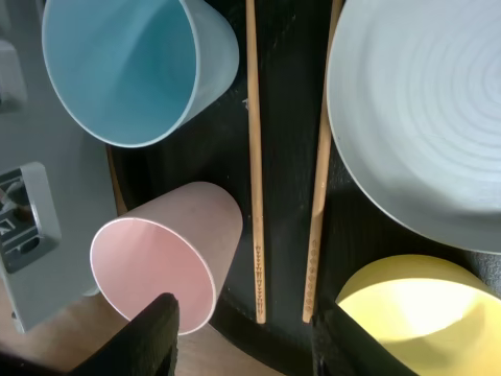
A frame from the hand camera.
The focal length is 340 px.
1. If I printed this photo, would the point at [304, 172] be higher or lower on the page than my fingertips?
higher
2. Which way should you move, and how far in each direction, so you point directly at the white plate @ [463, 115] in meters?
right 0.120 meters / up 0.031 meters
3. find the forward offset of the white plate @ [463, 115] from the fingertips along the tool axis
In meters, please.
0.111 meters
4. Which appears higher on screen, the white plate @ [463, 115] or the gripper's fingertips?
the white plate @ [463, 115]
